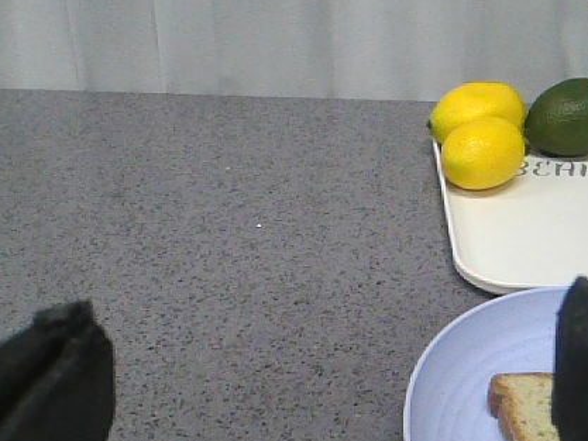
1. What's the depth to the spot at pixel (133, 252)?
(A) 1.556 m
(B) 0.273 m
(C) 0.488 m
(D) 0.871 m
C
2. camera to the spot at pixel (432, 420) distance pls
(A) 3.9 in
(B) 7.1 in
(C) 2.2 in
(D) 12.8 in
D
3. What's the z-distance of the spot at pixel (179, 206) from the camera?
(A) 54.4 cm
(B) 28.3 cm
A
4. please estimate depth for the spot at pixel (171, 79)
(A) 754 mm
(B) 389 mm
A
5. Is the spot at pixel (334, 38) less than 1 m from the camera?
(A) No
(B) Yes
B
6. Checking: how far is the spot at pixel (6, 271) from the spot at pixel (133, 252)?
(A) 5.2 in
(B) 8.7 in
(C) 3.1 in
C
